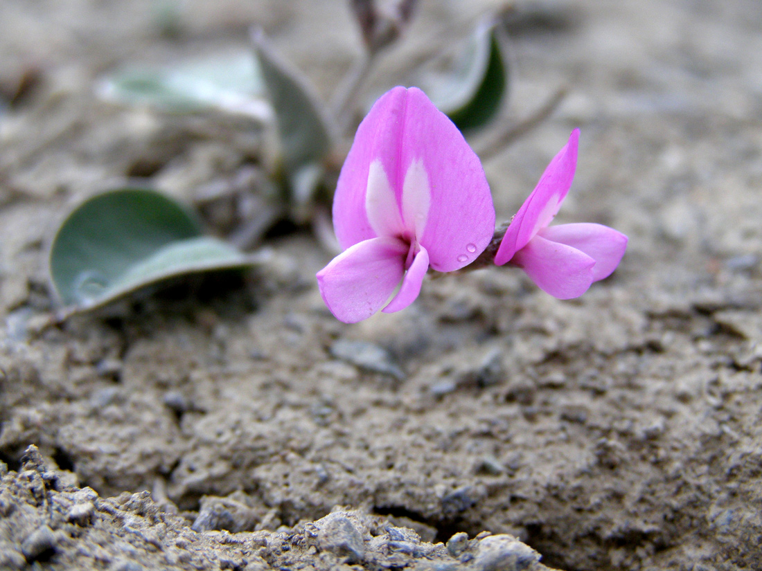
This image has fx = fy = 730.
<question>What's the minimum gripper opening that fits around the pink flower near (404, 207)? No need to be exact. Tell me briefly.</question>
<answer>Around 0.01 m, I'd say.</answer>
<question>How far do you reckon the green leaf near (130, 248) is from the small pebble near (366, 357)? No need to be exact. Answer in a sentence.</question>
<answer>It's about 0.02 m.</answer>
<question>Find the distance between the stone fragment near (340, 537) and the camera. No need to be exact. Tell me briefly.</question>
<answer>Estimated at 0.04 m.</answer>
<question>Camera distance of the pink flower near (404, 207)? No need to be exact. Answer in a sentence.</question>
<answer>I'd say 0.04 m.</answer>
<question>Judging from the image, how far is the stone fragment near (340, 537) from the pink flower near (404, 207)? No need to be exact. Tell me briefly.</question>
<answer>Approximately 0.02 m.</answer>
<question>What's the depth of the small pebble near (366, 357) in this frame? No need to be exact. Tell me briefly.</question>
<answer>Close to 0.06 m.</answer>
